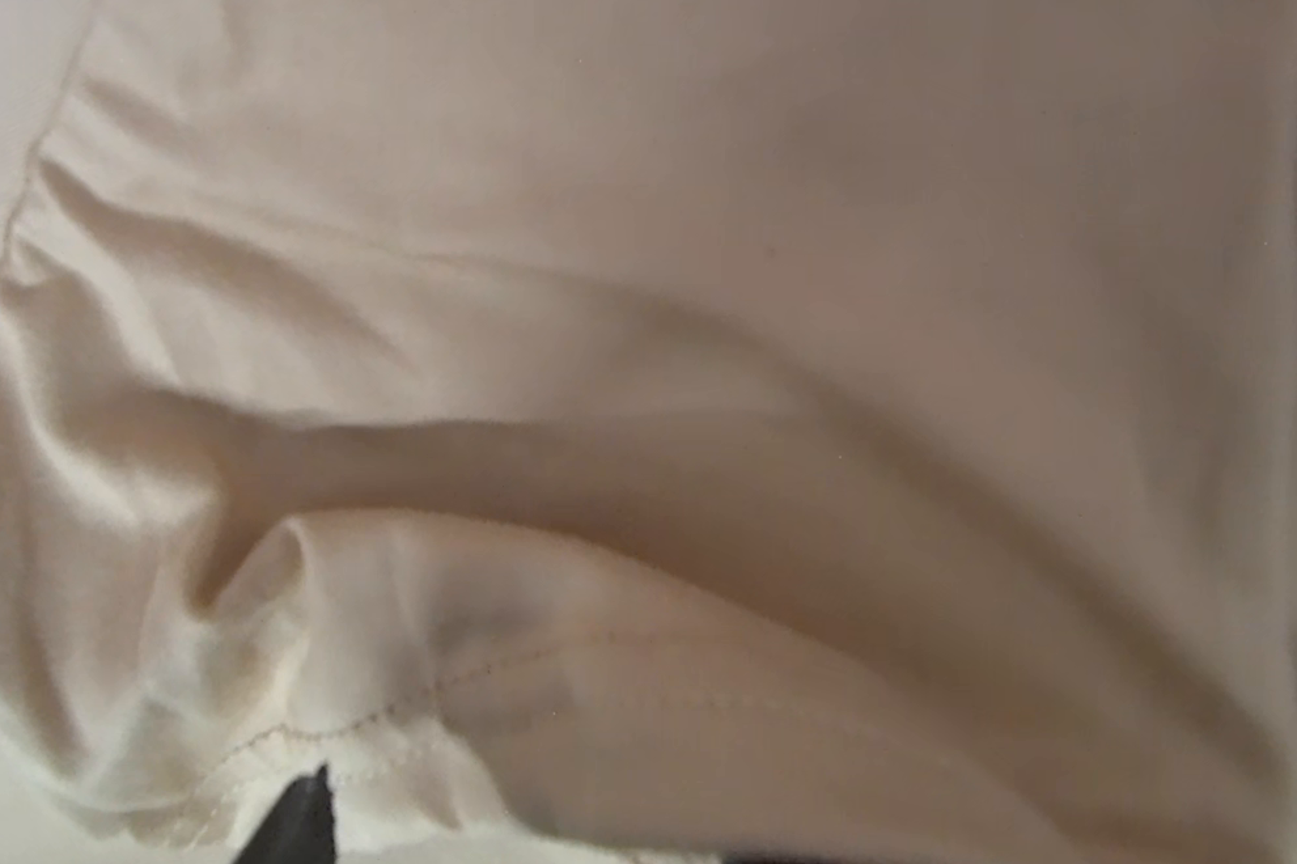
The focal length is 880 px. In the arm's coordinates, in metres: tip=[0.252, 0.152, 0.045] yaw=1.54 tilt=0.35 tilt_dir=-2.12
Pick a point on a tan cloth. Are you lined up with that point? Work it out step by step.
Tan cloth: pixel (601, 176)
Going straight down, the gripper lands at: (521, 824)
Error right in the picture ≈ 0.001 m
Error up in the picture ≈ 0.061 m
Picture right, in the arm's axes = (cos(yaw), sin(yaw)) = (cos(1.54), sin(1.54)) = (0.031, 1.000)
Picture up, in the arm's axes = (-sin(yaw), cos(yaw)) = (-1.000, 0.031)
Move = error right × picture right + error up × picture up = 0.001 × (0.031, 1.000) + 0.061 × (-1.000, 0.031) = (-0.061, 0.003) m
Target = tip + move = (0.252, 0.152) + (-0.061, 0.003) = (0.191, 0.155) m
Length of the move = √((-0.061)² + 0.003²) = 0.061 m
Lined up (within 0.02 m)? 0.061 ≥ 0.02, so no
